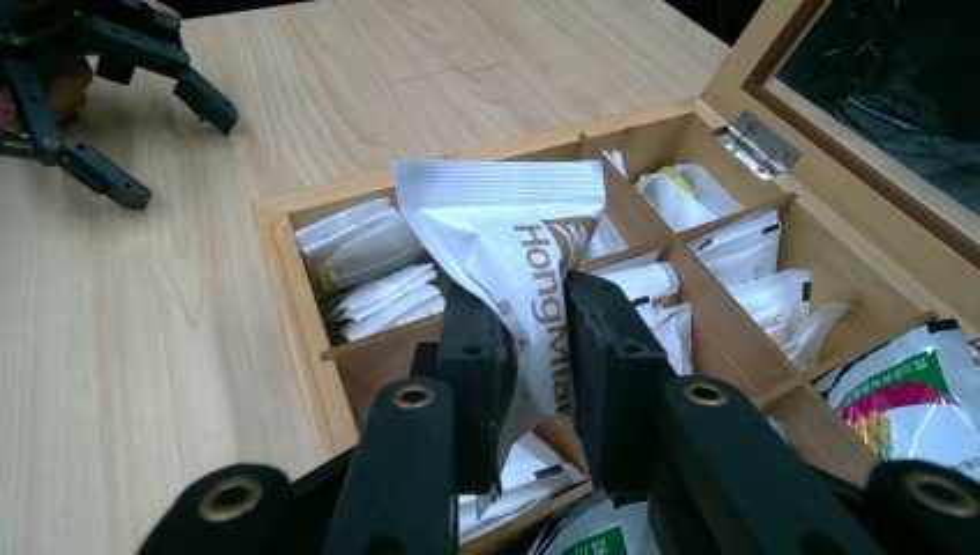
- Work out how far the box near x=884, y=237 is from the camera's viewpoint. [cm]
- That's 20.6 cm.
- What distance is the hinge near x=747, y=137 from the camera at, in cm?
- 24.7 cm from the camera.
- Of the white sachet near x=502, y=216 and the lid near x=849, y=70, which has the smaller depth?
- The white sachet sits closer.
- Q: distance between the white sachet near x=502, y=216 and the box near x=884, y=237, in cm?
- Roughly 19.3 cm.
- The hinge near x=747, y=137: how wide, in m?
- I'd say 0.018 m.
